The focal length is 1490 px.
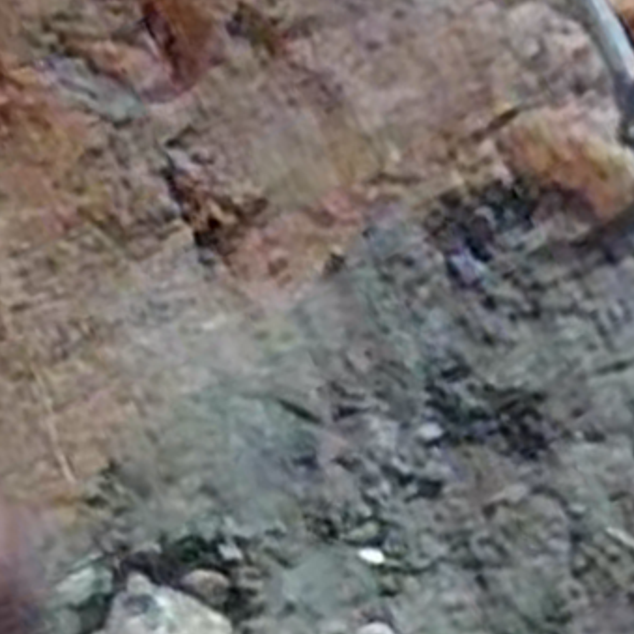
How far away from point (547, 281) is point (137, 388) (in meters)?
0.203

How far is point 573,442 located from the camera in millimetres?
676

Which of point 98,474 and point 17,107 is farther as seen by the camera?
point 17,107

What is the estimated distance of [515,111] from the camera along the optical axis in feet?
2.469

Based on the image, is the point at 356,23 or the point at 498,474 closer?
the point at 498,474

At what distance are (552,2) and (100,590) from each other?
0.384 metres

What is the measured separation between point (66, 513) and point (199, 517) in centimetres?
6.0

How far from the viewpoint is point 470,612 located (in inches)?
25.53

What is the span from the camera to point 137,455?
669 millimetres

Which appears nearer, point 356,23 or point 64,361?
point 64,361

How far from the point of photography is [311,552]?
2.175 ft

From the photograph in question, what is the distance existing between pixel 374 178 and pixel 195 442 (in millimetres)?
169

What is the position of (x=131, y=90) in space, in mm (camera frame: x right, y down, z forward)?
(-94, -115, 756)

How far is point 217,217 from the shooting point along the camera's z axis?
733mm

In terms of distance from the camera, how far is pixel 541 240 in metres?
0.727

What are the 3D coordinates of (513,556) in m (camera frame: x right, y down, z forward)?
(0.086, 0.106, 0.659)

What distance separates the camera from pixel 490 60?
0.763 meters

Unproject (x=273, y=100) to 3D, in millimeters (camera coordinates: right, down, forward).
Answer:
(-22, -111, 764)

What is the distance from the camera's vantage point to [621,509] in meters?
0.664

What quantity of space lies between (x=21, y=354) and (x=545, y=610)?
26.7cm

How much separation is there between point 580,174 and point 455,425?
0.459 feet
